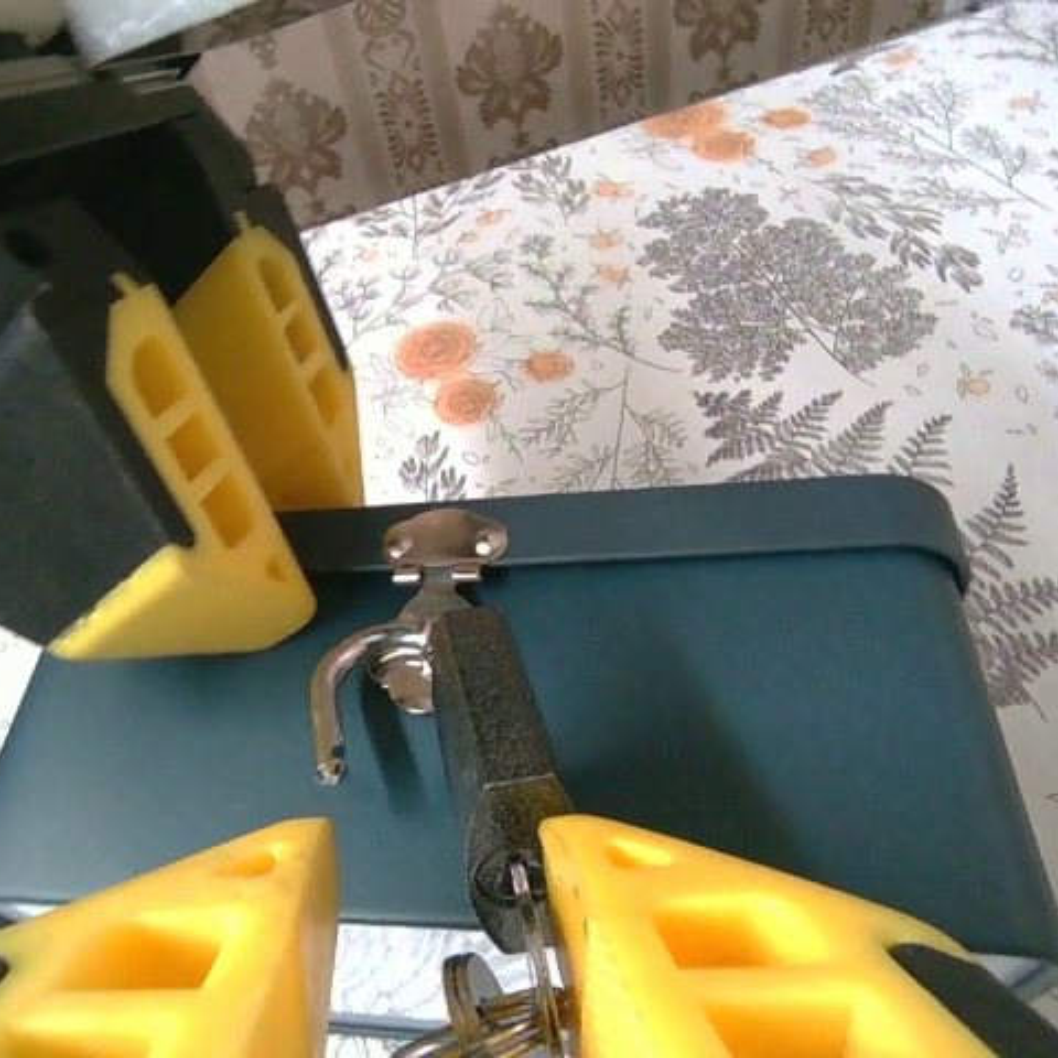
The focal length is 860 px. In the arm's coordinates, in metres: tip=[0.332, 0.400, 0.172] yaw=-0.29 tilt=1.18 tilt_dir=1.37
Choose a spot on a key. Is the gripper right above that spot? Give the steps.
Key: at (494, 1019)
Going straight down, the gripper lands at: (452, 879)
Gap right in the image ≈ 0.003 m
Gap up in the image ≈ -0.015 m
Image right, in the arm's axes = (cos(yaw), sin(yaw)) = (cos(-0.29), sin(-0.29)) = (0.958, -0.286)
Image up, in the arm's axes = (-sin(yaw), cos(yaw)) = (0.286, 0.958)
Move = gap right × image right + gap up × image up = 0.003 × (0.958, -0.286) + (-0.015) × (0.286, 0.958) = (-0.001, -0.015) m
New position = tip + move = (0.332, 0.400) + (-0.001, -0.015) = (0.331, 0.385) m
Distance to move = √((-0.001)² + (-0.015)²) = 0.015 m
Lined up (within 0.02 m)? 0.015 < 0.02, so yes
